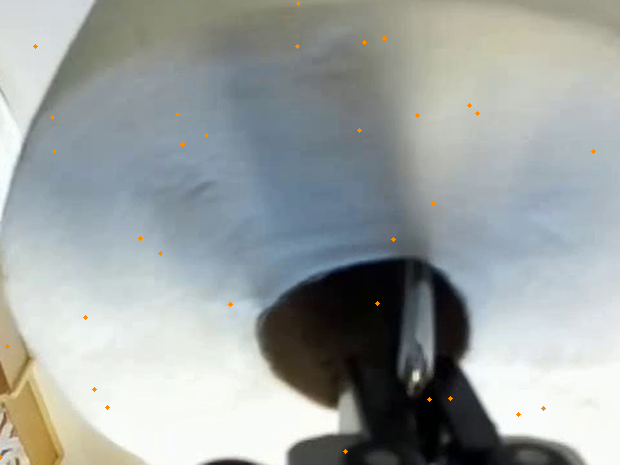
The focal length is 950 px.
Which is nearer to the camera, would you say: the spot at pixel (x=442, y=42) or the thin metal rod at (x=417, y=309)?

the spot at pixel (x=442, y=42)

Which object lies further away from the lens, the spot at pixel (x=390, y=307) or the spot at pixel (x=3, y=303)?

the spot at pixel (x=3, y=303)

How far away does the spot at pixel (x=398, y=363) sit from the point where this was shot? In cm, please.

roughly 16.0 centimetres

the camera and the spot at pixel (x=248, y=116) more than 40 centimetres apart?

nope

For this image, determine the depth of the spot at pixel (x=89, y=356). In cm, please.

roughly 18.5 centimetres

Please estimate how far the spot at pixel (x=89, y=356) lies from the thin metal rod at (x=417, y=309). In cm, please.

roughly 6.7 centimetres

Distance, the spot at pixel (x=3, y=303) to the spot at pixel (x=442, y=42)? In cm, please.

roughly 79.9 centimetres

